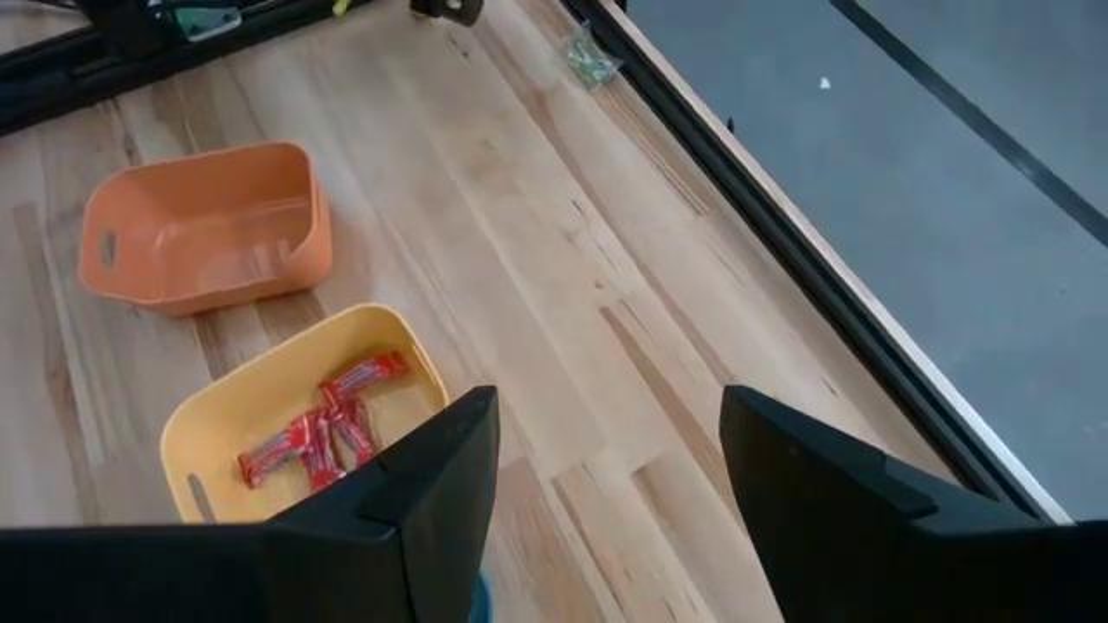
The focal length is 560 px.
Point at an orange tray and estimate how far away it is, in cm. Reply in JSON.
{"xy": [205, 236], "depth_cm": 44.7}
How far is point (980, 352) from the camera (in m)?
1.397
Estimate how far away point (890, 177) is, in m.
1.624
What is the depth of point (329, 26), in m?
0.549
